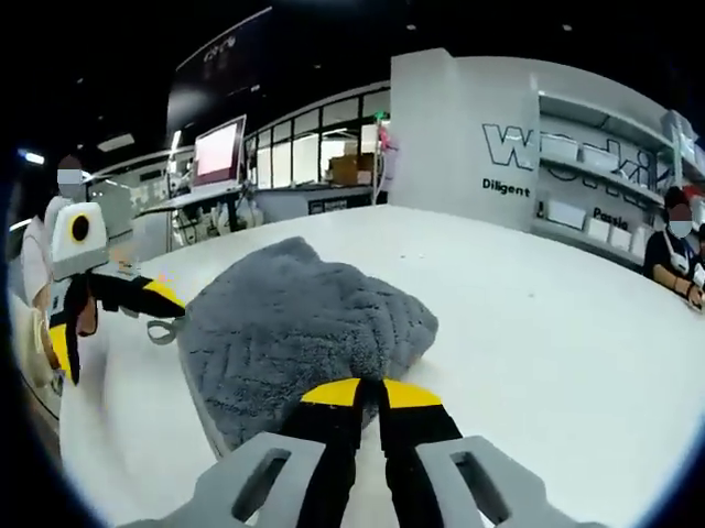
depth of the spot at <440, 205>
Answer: 241.3 centimeters or so.
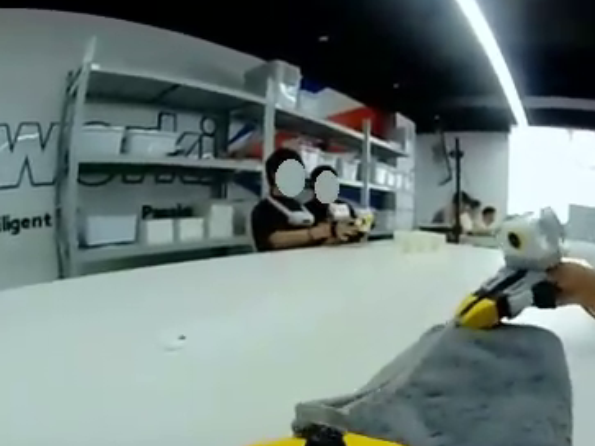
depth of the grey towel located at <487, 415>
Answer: 18.5 centimeters or so.
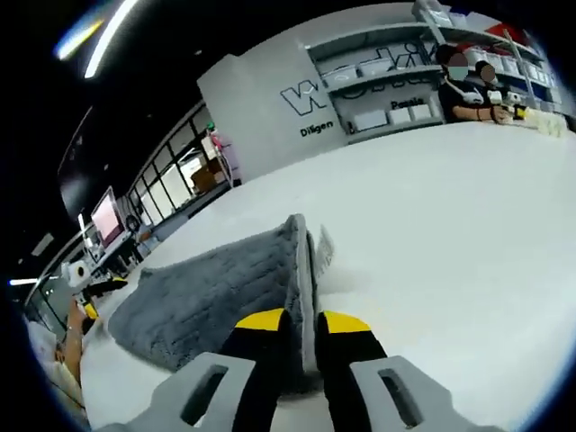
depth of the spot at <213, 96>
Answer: 214.1 centimeters or so.
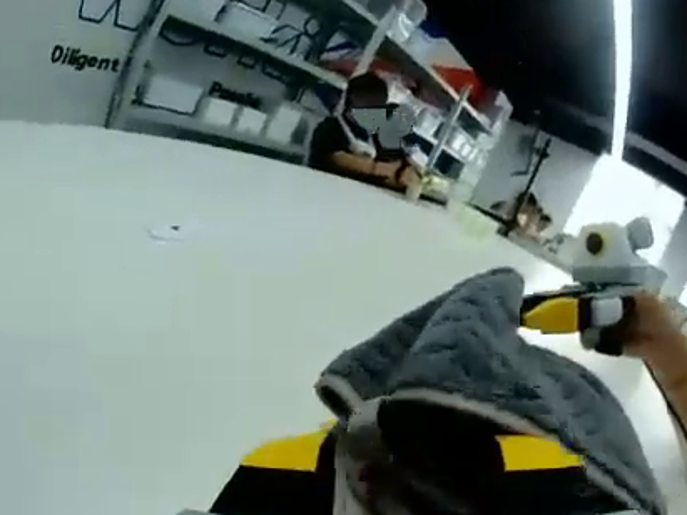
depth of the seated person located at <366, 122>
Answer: 168.9 centimeters or so.
